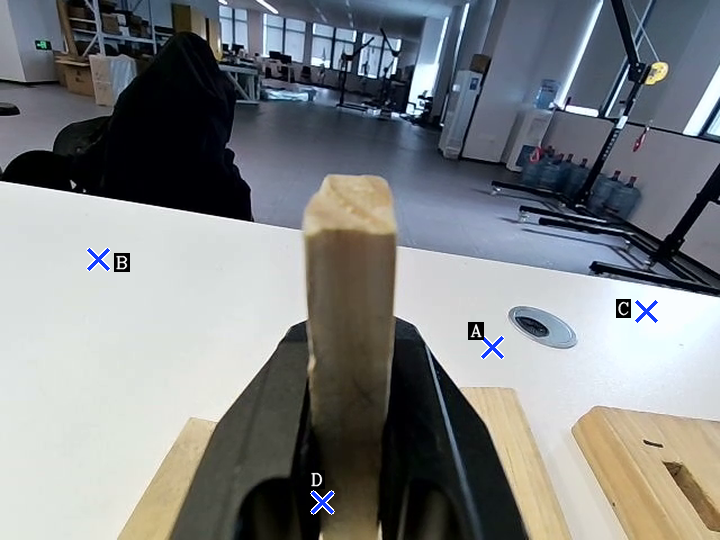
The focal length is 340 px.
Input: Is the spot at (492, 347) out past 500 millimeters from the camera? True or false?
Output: false
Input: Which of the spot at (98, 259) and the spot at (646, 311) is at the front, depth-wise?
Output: the spot at (98, 259)
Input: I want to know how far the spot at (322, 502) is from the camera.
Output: 65 millimeters
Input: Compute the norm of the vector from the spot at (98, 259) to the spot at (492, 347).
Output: 341 millimeters
